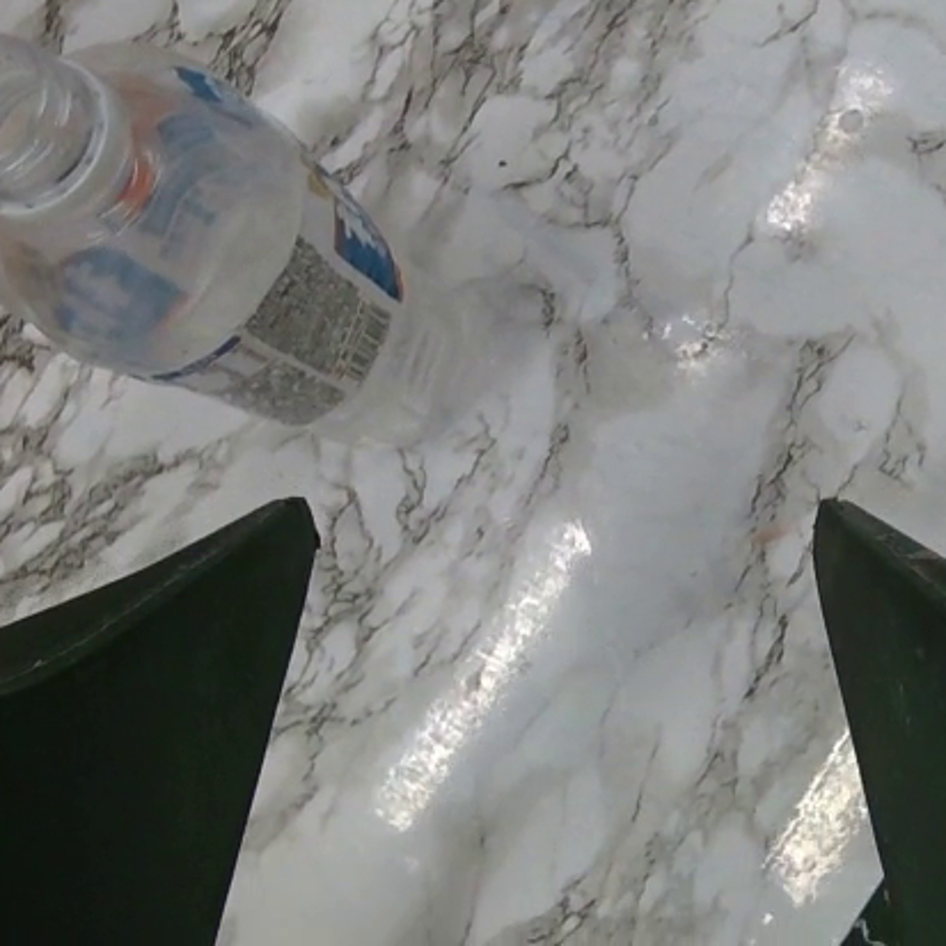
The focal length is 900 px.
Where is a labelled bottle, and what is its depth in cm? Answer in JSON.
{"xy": [156, 223], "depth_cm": 17.0}
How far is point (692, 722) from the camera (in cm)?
30.2
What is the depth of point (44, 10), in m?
0.385
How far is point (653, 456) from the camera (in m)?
0.320
